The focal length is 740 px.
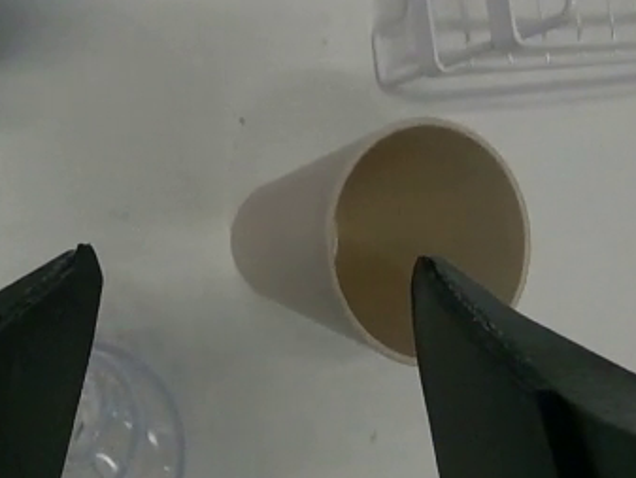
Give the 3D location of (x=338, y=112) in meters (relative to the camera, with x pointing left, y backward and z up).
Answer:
(-0.011, -0.390, 0.068)

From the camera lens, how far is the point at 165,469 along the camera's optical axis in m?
0.350

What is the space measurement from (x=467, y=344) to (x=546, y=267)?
0.362 meters

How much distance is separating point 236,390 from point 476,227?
0.145m

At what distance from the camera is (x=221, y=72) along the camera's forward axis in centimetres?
36.1

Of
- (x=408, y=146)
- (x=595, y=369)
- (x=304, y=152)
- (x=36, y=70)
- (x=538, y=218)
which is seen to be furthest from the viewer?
(x=538, y=218)

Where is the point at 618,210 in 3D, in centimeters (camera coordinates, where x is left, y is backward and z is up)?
(-19.2, -48.3, 1.9)

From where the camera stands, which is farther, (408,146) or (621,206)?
(621,206)

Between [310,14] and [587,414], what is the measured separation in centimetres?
33.8

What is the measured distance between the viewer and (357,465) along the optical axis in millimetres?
396

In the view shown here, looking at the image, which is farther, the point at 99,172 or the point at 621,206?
the point at 621,206

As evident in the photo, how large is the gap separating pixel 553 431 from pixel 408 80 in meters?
0.346

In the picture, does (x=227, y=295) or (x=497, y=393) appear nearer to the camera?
(x=497, y=393)

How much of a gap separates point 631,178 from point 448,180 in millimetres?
241

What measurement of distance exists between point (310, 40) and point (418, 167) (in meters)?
0.116

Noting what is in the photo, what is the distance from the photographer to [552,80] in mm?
459

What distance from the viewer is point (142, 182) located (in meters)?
0.344

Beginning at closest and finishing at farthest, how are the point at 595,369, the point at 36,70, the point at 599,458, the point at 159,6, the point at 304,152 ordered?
the point at 599,458, the point at 595,369, the point at 36,70, the point at 159,6, the point at 304,152

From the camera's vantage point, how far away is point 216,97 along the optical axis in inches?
14.15

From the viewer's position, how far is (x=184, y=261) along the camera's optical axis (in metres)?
0.353

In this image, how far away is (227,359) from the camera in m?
0.363

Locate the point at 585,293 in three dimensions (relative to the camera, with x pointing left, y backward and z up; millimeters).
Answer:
(-166, -469, -33)

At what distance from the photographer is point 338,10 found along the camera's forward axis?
39.0 centimetres
